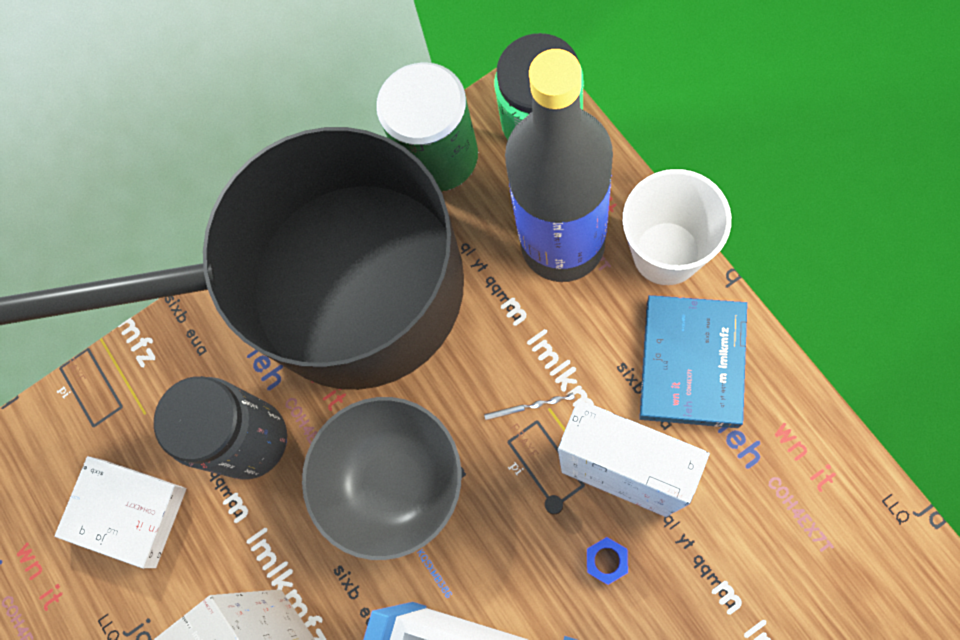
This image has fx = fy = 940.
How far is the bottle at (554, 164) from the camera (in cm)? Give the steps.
True size: about 7.4 cm
Edges: (505, 161), (611, 169)
Apparent size = sqrt((611 - 505)^2 + (169 - 161)^2) = 106 px
Depth = focal length * true size / apparent size = 940 * 7.4 / 106 = 65.6 cm
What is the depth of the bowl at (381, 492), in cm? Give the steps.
True size: about 13.0 cm
Edges: (381, 397), (381, 559)
Apparent size = 559 - 397 = 162 px
Depth = focal length * true size / apparent size = 940 * 13.0 / 162 = 75.4 cm
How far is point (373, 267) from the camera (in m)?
0.85
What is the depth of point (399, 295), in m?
0.84
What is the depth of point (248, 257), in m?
0.83
